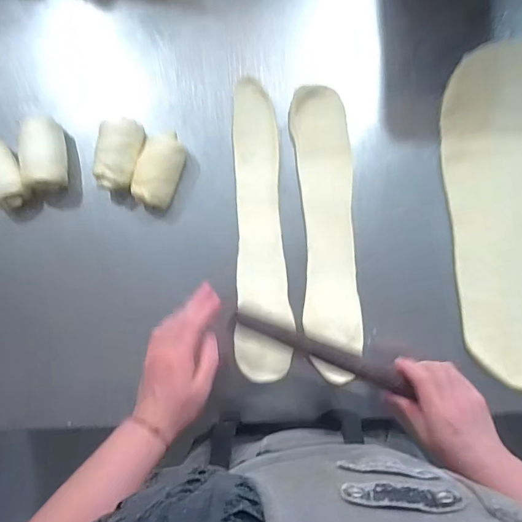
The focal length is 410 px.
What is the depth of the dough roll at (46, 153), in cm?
54.4
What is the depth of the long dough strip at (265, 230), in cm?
55.9
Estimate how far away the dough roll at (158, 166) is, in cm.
54.6
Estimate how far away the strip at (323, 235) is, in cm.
55.7
